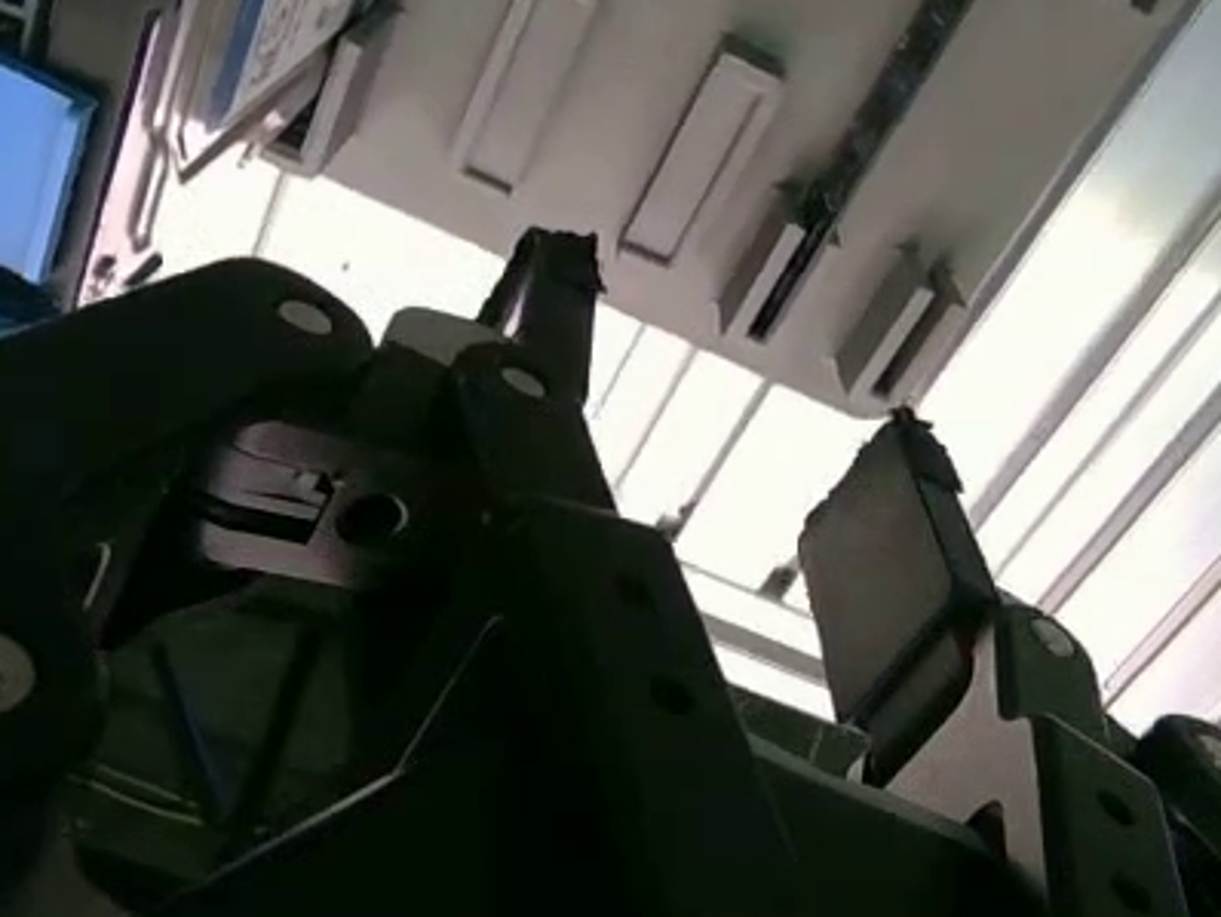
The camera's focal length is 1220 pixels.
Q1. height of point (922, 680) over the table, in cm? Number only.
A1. 20

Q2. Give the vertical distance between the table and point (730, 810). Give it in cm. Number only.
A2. 25

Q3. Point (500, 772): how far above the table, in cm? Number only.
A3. 24

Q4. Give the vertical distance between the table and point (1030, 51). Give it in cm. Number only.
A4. 0

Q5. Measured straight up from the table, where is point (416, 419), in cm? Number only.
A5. 20

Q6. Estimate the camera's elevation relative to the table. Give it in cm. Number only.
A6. 30

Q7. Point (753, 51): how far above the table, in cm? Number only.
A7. 0

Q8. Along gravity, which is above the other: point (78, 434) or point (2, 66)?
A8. point (78, 434)

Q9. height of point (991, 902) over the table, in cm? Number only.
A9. 24

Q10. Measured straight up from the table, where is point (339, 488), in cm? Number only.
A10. 21

